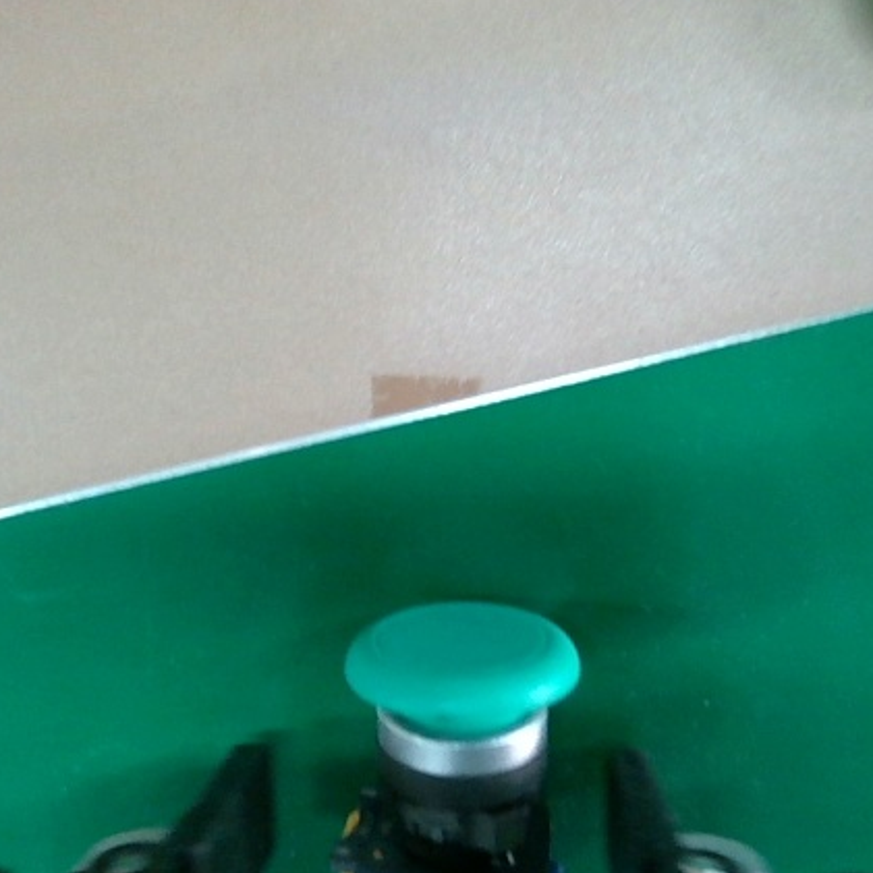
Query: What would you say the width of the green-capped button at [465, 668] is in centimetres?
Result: 3.8 cm.
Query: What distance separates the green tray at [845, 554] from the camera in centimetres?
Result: 14.3 cm.
